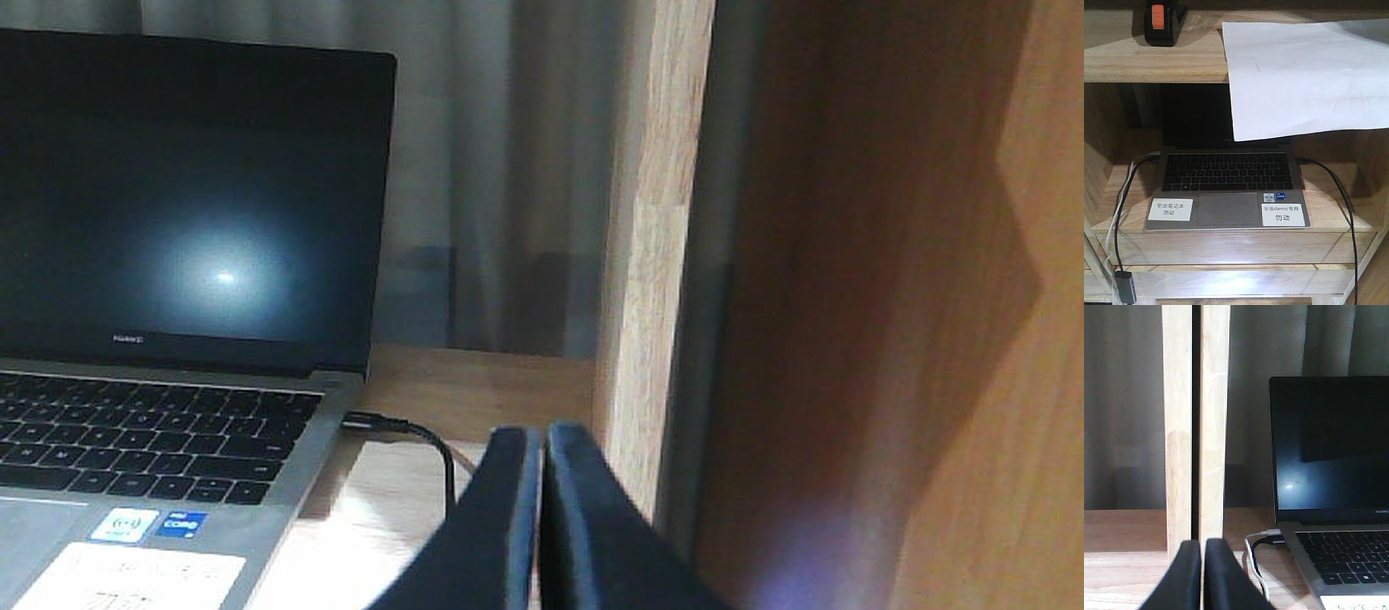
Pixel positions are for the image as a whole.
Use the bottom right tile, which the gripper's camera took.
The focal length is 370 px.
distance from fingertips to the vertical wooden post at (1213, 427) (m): 0.150
